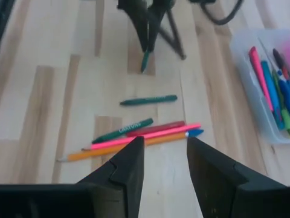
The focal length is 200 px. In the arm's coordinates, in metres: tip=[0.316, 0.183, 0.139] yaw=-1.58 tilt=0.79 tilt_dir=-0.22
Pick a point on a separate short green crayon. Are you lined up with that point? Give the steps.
Separate short green crayon: pixel (148, 100)
Spot straight below the gripper: (129, 173)
Gap right in the picture ≈ 0.023 m
Gap up in the picture ≈ 0.105 m
Picture right, in the arm's axes = (cos(yaw), sin(yaw)) = (cos(-1.58), sin(-1.58)) = (-0.009, -1.000)
Picture up, in the arm's axes = (-sin(yaw), cos(yaw)) = (1.000, -0.009)
Move = gap right × picture right + gap up × picture up = 0.023 × (-0.009, -1.000) + 0.105 × (1.000, -0.009) = (0.105, -0.024) m
Goal = tip + move = (0.316, 0.183) + (0.105, -0.024) = (0.421, 0.159) m
Length of the move = √(0.105² + (-0.024)²) = 0.108 m
Lined up (within 0.02 m)? 0.108 ≥ 0.02, so no
